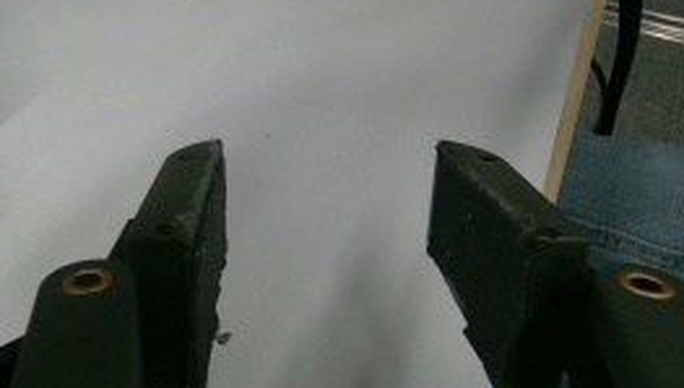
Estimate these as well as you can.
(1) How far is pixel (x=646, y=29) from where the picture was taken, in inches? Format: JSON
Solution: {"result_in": 45.4}
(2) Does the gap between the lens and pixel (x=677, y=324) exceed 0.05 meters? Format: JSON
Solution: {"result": true}
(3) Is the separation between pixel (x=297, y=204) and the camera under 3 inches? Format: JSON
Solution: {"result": false}
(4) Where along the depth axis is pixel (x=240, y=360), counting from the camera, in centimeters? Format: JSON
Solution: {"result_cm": 13.3}
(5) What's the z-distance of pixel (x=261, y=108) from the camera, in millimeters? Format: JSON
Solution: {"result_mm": 184}
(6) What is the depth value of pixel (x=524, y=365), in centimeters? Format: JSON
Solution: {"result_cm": 8.0}
